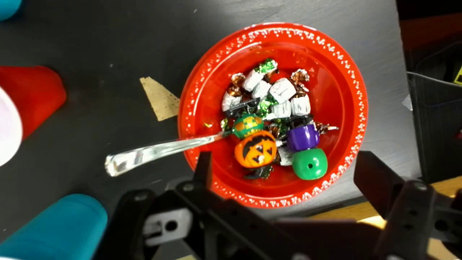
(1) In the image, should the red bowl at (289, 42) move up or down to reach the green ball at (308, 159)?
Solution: Down
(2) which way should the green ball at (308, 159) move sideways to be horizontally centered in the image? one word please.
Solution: Left
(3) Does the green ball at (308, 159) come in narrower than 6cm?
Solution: Yes
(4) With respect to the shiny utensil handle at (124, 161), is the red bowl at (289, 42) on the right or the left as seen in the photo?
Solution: Right
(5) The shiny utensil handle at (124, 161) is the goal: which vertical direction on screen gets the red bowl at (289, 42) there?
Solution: Down
